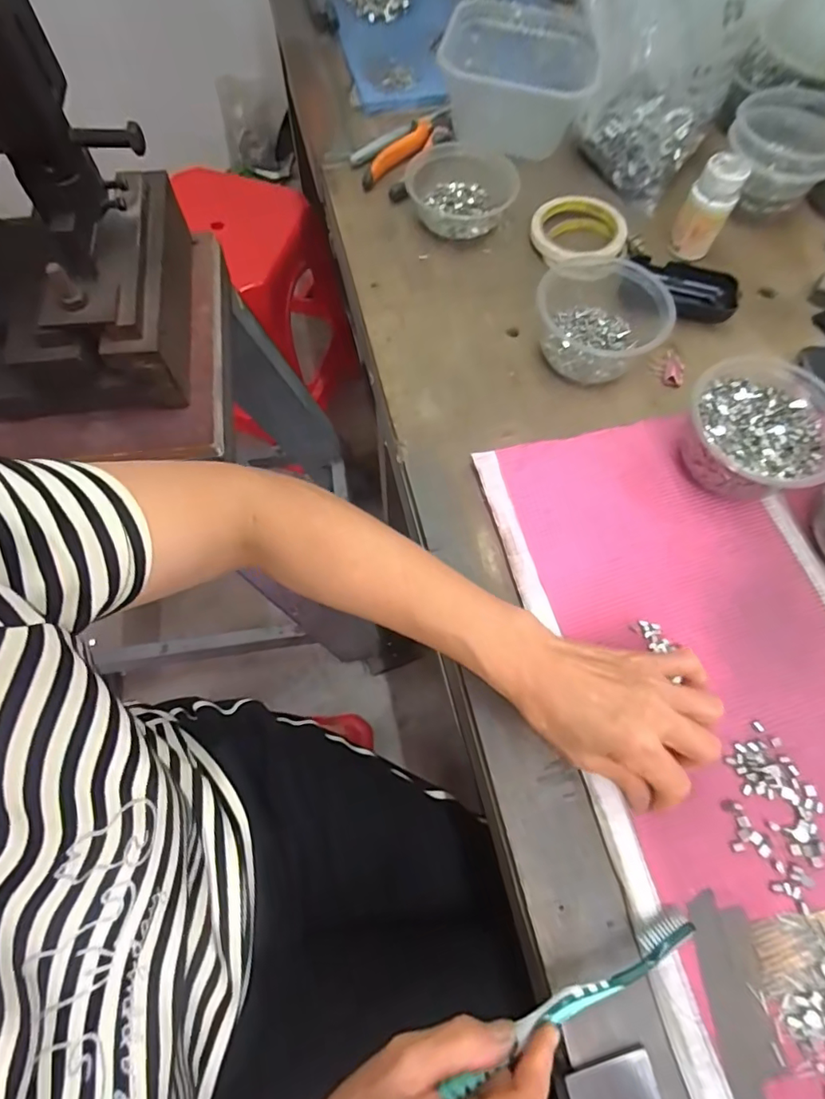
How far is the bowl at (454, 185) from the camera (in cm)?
56.9
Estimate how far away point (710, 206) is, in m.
0.507
